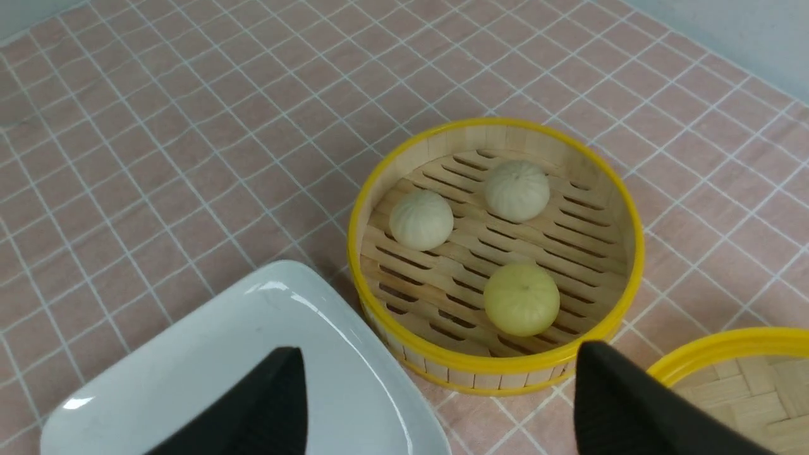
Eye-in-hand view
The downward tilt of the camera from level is 56 degrees.
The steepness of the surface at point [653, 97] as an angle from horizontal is 0 degrees.
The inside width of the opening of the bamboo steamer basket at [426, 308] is 21 cm.
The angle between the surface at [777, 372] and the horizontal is 21 degrees.
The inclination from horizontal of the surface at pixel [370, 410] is 3 degrees.
